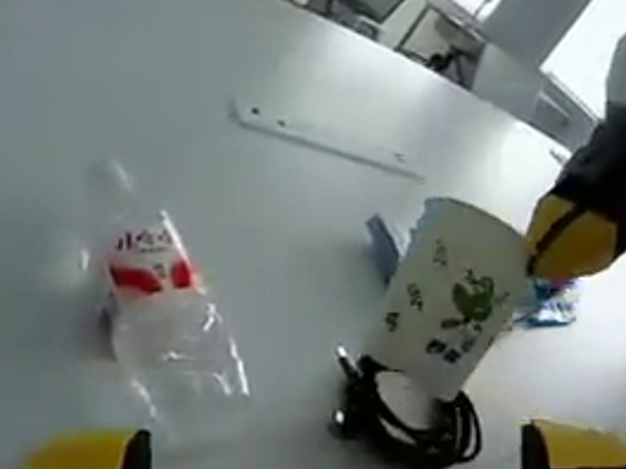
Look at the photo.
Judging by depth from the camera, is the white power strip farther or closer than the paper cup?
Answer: farther
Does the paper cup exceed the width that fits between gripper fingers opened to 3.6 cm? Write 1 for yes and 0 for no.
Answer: 1
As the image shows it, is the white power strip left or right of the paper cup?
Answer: left
